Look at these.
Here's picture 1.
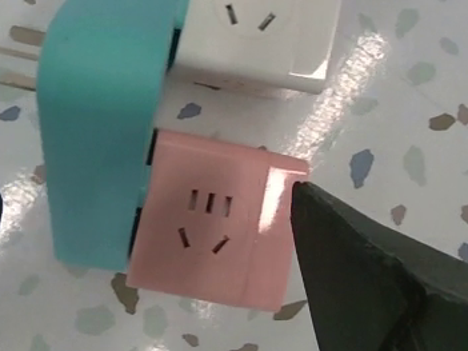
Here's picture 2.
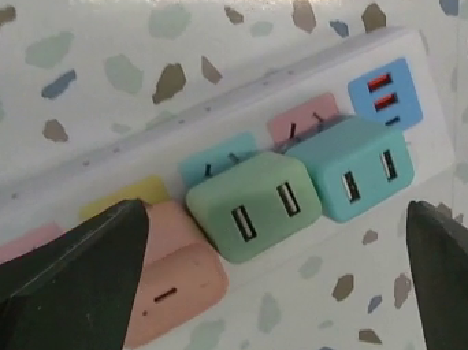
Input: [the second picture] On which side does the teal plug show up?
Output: Right
